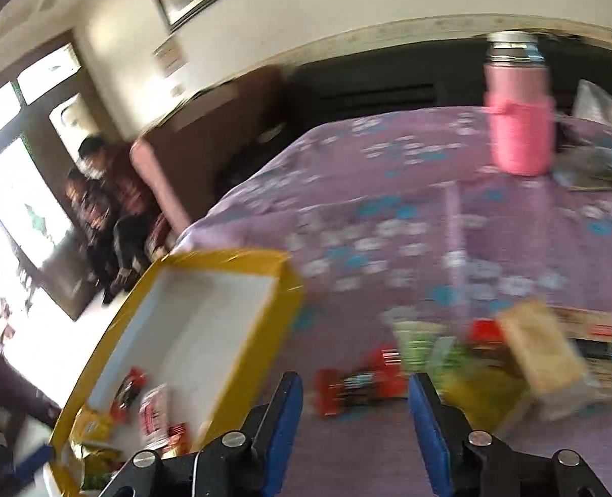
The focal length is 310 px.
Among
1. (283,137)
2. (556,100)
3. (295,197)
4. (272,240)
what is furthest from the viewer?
(283,137)

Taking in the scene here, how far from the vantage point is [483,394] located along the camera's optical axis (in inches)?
5.40

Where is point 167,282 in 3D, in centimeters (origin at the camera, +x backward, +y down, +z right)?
(-38.2, 3.9, -18.5)

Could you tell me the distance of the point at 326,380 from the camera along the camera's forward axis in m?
0.20

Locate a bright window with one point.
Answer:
(0, 204)

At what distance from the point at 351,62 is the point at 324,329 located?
1457 millimetres

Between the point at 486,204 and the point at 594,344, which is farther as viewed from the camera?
the point at 486,204

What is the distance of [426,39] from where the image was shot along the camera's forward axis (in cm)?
119.6

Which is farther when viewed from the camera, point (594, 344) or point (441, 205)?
point (441, 205)

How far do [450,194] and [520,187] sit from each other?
0.09 meters

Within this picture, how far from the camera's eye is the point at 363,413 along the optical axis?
18.4 centimetres

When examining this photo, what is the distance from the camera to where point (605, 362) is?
0.381 feet

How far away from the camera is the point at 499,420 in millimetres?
127

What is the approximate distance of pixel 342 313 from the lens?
0.843ft

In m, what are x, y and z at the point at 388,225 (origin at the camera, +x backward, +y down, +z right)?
(-0.318, -0.026, 0.085)

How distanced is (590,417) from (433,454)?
0.15 meters

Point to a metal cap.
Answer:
[517,51]

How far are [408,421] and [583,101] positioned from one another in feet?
3.45

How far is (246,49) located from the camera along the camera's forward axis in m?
1.70
